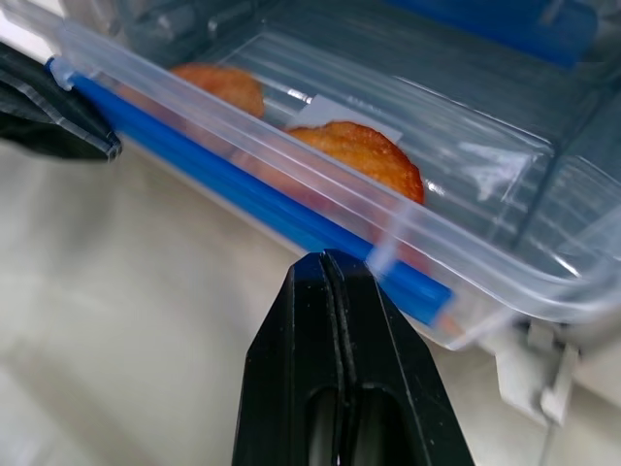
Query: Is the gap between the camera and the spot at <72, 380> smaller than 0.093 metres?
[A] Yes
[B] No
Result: B
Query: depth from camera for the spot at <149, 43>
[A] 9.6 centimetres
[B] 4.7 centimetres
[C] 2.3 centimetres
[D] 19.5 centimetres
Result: D
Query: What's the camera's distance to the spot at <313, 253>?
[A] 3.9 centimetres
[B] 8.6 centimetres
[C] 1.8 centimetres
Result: B
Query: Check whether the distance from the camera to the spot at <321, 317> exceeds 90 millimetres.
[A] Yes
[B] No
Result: B
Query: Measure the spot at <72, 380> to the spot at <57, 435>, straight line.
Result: 2.0 centimetres
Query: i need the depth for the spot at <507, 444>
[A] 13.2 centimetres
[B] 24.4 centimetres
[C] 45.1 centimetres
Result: A
